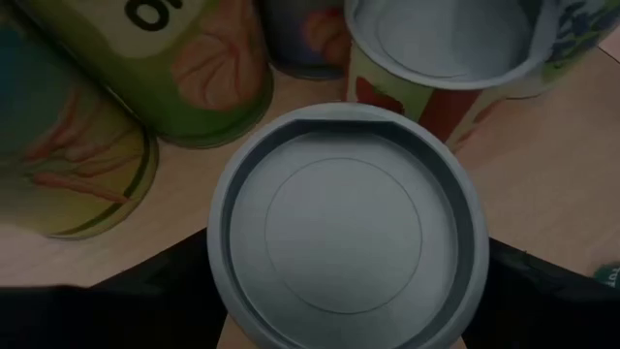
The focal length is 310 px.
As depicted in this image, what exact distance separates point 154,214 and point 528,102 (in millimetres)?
179

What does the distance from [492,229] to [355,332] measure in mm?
86

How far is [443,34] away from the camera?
99 millimetres

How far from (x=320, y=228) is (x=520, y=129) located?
4.69 inches

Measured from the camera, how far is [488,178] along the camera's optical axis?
0.134 metres

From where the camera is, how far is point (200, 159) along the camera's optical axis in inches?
5.69

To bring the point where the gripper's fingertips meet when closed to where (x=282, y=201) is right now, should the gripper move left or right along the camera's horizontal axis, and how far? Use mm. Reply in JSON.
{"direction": "left", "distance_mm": 18}

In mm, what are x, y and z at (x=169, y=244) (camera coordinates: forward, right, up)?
(131, -60, -28)

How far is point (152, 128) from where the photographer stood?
0.136 meters

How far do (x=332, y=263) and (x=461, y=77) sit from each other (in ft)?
0.217

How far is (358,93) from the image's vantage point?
0.110 m

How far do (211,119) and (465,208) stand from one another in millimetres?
100

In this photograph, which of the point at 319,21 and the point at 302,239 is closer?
the point at 302,239

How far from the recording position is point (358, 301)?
0.071 meters

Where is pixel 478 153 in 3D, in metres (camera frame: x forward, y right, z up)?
(0.139, 0.074, 0.011)

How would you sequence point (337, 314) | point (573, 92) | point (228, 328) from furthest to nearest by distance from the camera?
point (573, 92) → point (228, 328) → point (337, 314)

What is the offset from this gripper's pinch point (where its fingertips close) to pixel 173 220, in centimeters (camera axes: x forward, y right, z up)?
(2.5, -7.0, 0.1)

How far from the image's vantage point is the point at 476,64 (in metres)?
0.093

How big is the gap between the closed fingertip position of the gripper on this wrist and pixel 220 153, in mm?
70

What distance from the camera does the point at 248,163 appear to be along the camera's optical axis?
7.8 cm

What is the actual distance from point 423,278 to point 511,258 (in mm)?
22

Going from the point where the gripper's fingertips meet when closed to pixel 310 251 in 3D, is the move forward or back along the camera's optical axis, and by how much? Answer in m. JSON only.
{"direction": "back", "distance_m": 0.035}

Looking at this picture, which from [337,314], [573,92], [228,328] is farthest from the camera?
[573,92]

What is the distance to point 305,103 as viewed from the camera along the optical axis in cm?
15.3

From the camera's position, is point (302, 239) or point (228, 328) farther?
point (228, 328)

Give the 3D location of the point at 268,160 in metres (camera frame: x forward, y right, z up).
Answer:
(0.081, -0.011, 0.004)

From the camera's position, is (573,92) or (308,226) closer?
(308,226)
